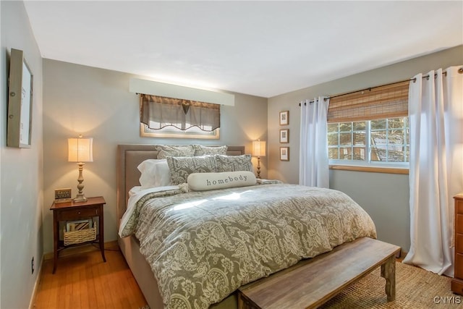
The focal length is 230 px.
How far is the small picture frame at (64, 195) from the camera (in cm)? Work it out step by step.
Edges: (54, 195), (71, 195)
Real size: about 19.7 cm
Apparent size = 71 - 54 = 17 px
Distance from the camera = focal length * real size / apparent size = 230 * 19.7 / 17 = 266.5 cm
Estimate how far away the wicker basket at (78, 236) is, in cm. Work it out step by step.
Edges: (63, 239), (96, 234)
Real size: about 36.2 cm
Apparent size = sqrt((96 - 63)^2 + (239 - 234)^2) = 33 px
Distance from the camera = focal length * real size / apparent size = 230 * 36.2 / 33 = 252.3 cm
